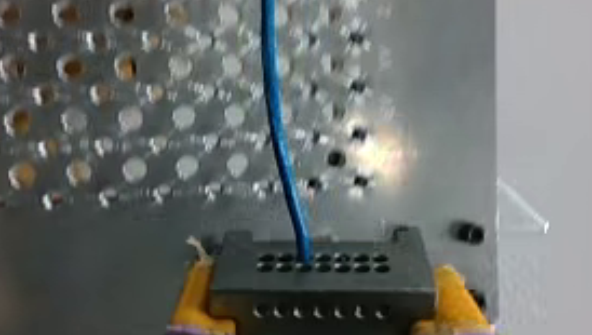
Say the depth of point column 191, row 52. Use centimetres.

25.4

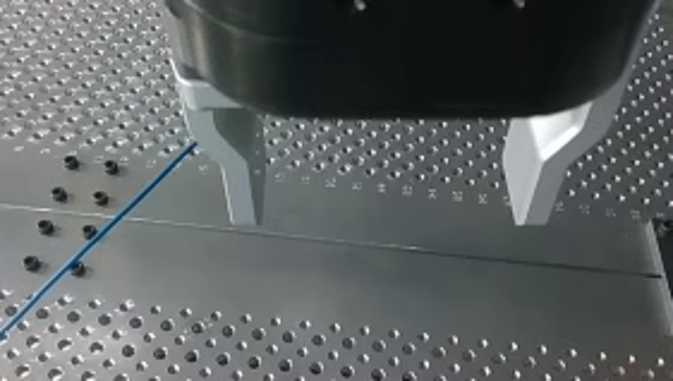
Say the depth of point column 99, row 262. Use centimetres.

50.0

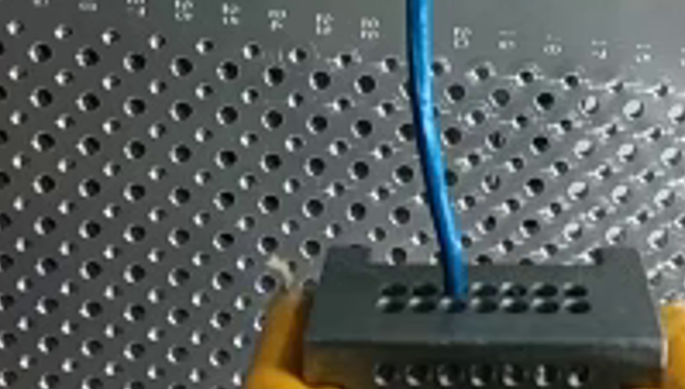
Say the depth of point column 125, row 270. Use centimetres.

49.7

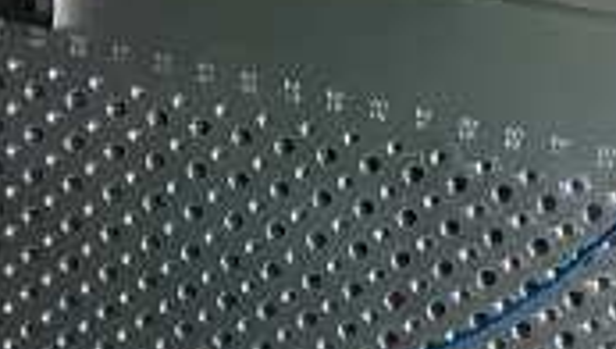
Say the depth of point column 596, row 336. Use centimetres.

45.5

